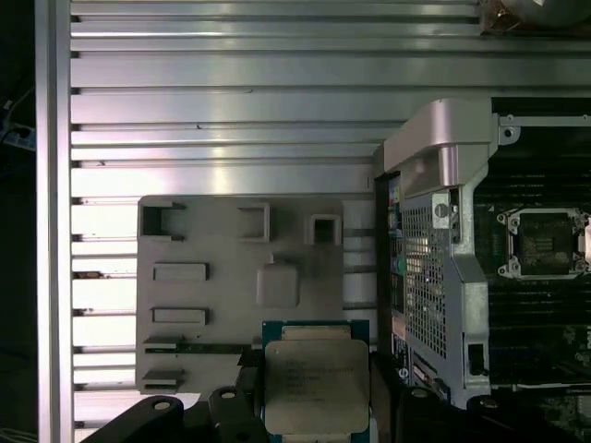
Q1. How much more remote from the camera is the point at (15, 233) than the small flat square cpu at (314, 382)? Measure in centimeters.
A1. 102.4 cm.

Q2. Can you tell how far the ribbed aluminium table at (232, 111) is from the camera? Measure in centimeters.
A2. 39.8 cm.

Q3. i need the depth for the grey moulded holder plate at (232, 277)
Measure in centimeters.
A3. 38.8 cm.

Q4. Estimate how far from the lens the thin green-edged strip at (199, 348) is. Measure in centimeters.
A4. 38.2 cm.

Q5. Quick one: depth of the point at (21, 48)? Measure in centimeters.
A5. 118.9 cm.

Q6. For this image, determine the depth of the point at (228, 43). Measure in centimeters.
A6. 40.0 cm.

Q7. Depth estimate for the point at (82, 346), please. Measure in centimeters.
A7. 38.9 cm.

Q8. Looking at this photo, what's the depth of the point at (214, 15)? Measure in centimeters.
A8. 40.0 cm.

